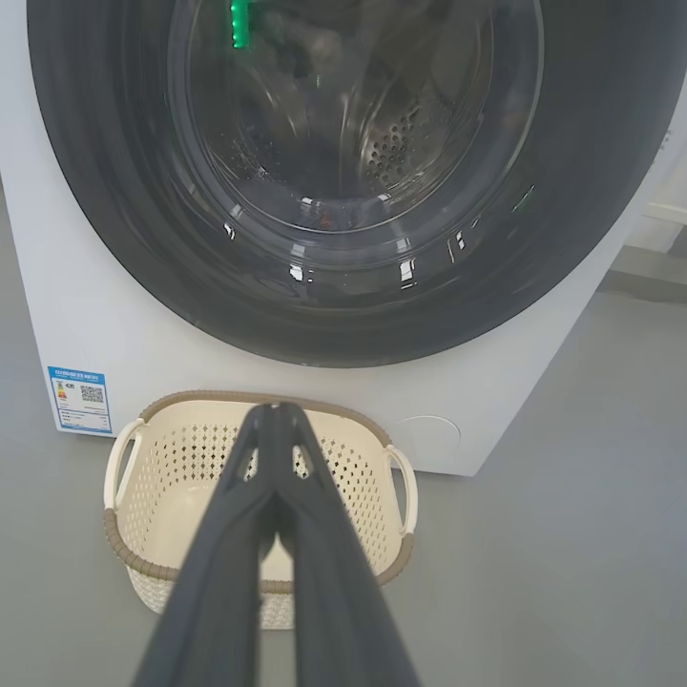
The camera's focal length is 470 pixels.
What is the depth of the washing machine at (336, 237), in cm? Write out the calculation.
Physical span ~ 55.6 cm
Edge pixels: (13, 237), (624, 237)
Span in pixels = 624 - 13 = 611 px
Depth = focal length * physical span / span in pixels = 470 * 55.6 / 611 = 42.8 cm
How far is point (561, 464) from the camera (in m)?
0.696
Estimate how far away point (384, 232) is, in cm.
44.4
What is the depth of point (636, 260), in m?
1.265
